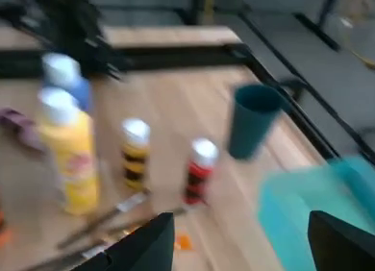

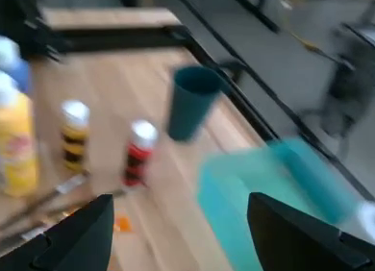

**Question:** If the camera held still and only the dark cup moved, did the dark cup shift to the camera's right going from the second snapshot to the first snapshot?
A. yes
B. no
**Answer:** A. yes

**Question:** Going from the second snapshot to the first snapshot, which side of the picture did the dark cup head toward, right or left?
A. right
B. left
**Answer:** A. right

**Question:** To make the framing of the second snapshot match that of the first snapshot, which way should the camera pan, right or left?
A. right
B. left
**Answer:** B. left

